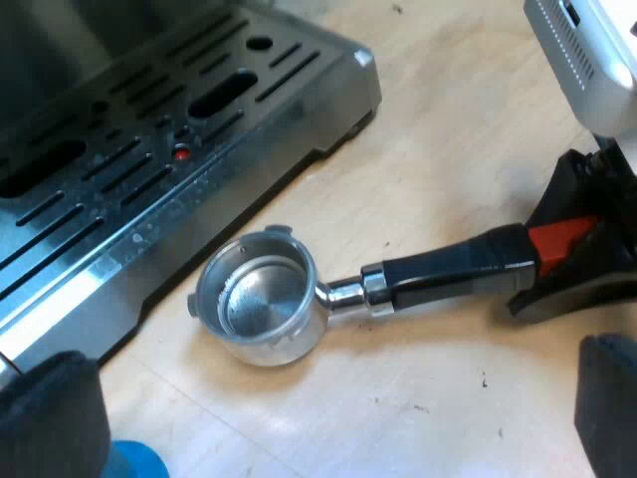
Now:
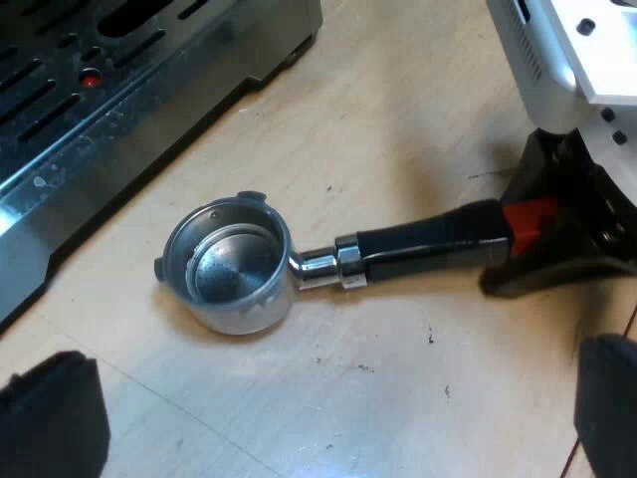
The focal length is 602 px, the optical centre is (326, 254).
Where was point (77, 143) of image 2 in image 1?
[169, 206]
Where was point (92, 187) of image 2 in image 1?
[179, 243]
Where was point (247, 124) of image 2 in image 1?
[313, 189]
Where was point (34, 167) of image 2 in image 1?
[133, 226]
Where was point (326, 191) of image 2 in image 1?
[385, 246]
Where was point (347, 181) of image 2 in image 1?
[404, 238]
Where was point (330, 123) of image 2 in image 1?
[389, 187]
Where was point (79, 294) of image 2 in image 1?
[165, 336]
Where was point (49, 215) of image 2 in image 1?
[144, 266]
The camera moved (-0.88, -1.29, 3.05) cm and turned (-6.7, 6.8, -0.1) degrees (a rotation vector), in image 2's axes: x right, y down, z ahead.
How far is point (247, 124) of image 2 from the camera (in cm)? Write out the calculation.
In image 1: (313, 189)
Lens distortion: small
Corrected for the turn = (313, 189) rotated by (6.7, -6.8, 0.1) degrees = (240, 115)
Disparity in y = 115 - 124 = -9 px, too small to triangulate
Depth by eye ≈ 36.9 cm
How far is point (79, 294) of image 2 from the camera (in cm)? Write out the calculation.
In image 1: (165, 336)
Lens distortion: small
Corrected for the turn = (165, 336) rotated by (6.7, -6.8, 0.1) degrees = (87, 267)
Disparity in y = 267 - 294 = -27 px
Pixels from centre = 267 - 254 = 13 px
Depth = (focal length · move down - pixels from centre · move ahead) / disparity = (602 · (-1.29) - 13 · 3.05) / (-27) = (-776.58 - 39.65) / (-27) = -816.23 / (-27) = 30.2 cm
